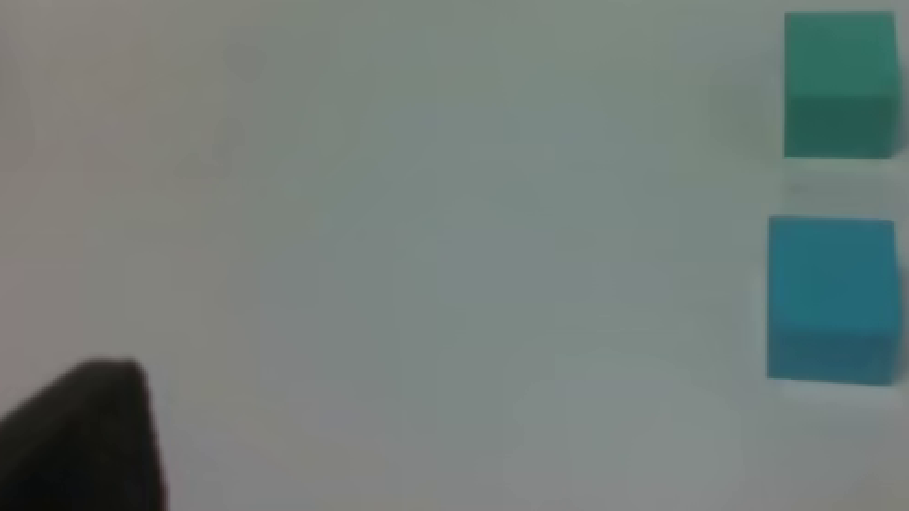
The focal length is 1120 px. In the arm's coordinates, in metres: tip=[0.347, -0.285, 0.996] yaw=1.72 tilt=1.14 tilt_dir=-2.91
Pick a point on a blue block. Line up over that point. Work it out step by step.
Blue block: pixel (830, 297)
Where the gripper would land: below the picture
Gap right in the picture ≈ 0.059 m
Gap up in the picture ≈ 0.138 m
Picture right, in the arm's axes = (cos(yaw), sin(yaw)) = (cos(1.72), sin(1.72)) = (-0.149, 0.989)
Picture up, in the arm's axes = (-sin(yaw), cos(yaw)) = (-0.989, -0.149)
Move = gap right × picture right + gap up × picture up = 0.059 × (-0.149, 0.989) + 0.138 × (-0.989, -0.149) = (-0.145, 0.038) m
Goal = tip + move = (0.347, -0.285) + (-0.145, 0.038) = (0.202, -0.247) m
Distance to move = √((-0.145)² + 0.038²) = 0.150 m
Lined up before moving (within 0.02 m)? 0.150 ≥ 0.02, so no
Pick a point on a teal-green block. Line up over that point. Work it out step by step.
Teal-green block: pixel (839, 83)
Where the gripper would land: below the picture
Gap right in the picture ≈ 0.078 m
Gap up in the picture ≈ 0.225 m
Picture right, in the arm's axes = (cos(yaw), sin(yaw)) = (cos(1.72), sin(1.72)) = (-0.149, 0.989)
Picture up, in the arm's axes = (-sin(yaw), cos(yaw)) = (-0.989, -0.149)
Move = gap right × picture right + gap up × picture up = 0.078 × (-0.149, 0.989) + 0.225 × (-0.989, -0.149) = (-0.234, 0.044) m
Goal = tip + move = (0.347, -0.285) + (-0.234, 0.044) = (0.113, -0.241) m
Distance to move = √((-0.234)² + 0.044²) = 0.238 m
Lined up before moving (within 0.02 m)? 0.238 ≥ 0.02, so no
